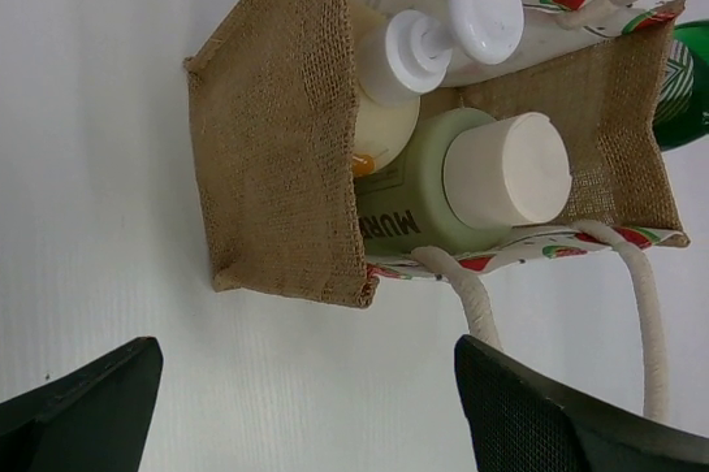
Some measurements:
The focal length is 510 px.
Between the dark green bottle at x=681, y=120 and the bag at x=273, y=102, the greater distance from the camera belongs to the dark green bottle.
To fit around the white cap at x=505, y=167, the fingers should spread 5 cm.
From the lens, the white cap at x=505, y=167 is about 21 cm away.
